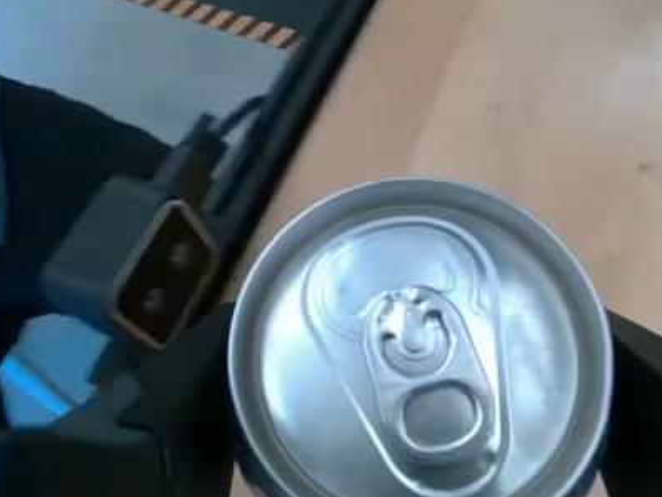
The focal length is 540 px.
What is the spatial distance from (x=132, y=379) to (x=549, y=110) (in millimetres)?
226

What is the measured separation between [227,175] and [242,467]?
0.171 meters

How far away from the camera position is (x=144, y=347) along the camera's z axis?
186 millimetres

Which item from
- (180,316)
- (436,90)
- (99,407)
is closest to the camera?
(99,407)

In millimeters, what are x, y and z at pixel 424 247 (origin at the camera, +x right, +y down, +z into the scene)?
(15, 0, 86)

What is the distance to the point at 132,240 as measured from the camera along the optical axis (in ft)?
0.550

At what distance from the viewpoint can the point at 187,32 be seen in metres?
1.478

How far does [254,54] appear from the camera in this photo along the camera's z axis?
1414mm

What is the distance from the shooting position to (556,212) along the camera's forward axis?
0.221 meters

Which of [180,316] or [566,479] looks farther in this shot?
[180,316]

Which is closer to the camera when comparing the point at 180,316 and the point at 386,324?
the point at 386,324

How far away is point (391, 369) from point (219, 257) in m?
0.147

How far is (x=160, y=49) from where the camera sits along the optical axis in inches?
57.38

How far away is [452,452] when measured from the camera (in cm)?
7.4

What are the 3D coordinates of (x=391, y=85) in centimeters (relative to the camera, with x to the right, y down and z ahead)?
(2.9, -7.9, 26.1)

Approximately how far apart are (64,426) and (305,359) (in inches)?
1.28

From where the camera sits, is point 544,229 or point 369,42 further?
point 369,42

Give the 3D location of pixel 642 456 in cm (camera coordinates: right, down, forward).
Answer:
(4.7, 3.1, 8.0)

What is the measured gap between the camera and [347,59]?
27.3 centimetres

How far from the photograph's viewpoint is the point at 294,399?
80 mm

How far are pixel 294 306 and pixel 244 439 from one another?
20 mm

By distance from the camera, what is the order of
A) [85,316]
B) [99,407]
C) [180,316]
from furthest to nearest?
[180,316]
[85,316]
[99,407]

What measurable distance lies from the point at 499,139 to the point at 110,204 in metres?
0.163
